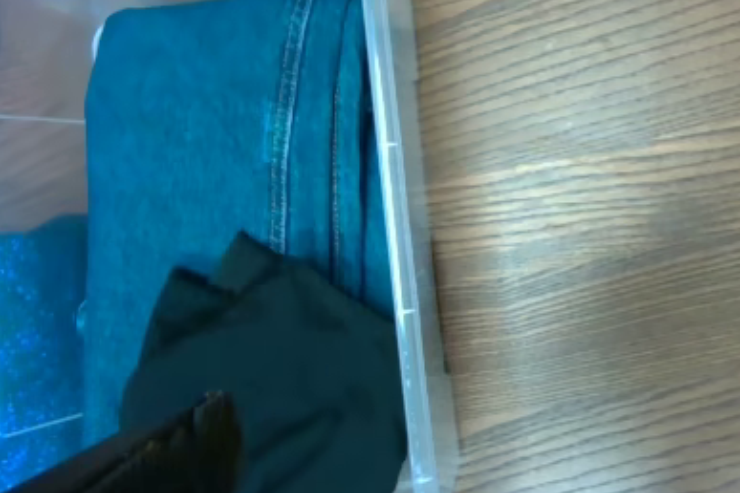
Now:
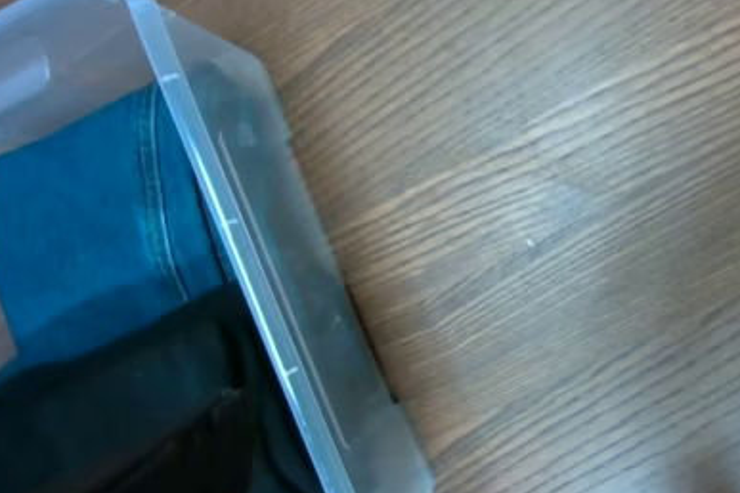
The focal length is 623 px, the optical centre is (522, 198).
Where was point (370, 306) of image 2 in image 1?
[446, 269]
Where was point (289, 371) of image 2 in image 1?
[406, 311]
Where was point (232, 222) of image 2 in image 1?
[391, 145]
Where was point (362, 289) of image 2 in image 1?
[444, 249]
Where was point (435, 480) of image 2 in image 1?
[461, 459]
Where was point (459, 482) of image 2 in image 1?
[485, 468]
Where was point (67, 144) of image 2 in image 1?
[209, 17]
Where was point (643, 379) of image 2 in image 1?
[699, 415]
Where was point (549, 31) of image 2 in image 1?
[706, 55]
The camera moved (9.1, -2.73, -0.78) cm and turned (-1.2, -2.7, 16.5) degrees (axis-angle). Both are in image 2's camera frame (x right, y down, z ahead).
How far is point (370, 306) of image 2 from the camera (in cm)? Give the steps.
Match in image 1: (446, 269)
Lens distortion: small
Without the rotation = (446, 269) rotated by (1.2, 2.7, -16.5) degrees = (497, 270)
Disparity in x = 497 − 370 = 127 px
Pixels from centre = 497 − 522 = -25 px
Depth = (focal length × move right − pixels from centre × move ahead) / disparity = (623 × 9.1 − (-25) × (-0.78)) / 127 = (5669.3 − 19.5) / 127 = 5649.8 / 127 = 44.5 cm
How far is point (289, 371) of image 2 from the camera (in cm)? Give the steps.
Match in image 1: (406, 311)
Lens distortion: small
Without the rotation = (406, 311) rotated by (1.2, 2.7, -16.5) degrees = (471, 321)
Disparity in x = 471 − 289 = 182 px
Pixels from centre = 471 − 522 = -51 px
Depth = (focal length × move right − pixels from centre × move ahead) / disparity = (623 × 9.1 − (-51) × (-0.78)) / 182 = (5669.3 − 39.78) / 182 = 5629.52 / 182 = 30.9 cm
